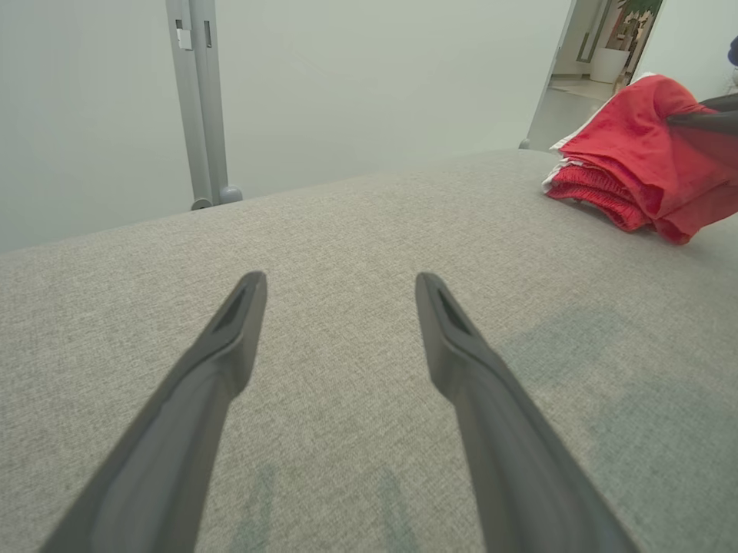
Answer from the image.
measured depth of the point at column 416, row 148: 92cm
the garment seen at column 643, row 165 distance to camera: 37cm
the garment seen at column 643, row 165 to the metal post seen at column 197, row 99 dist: 57cm
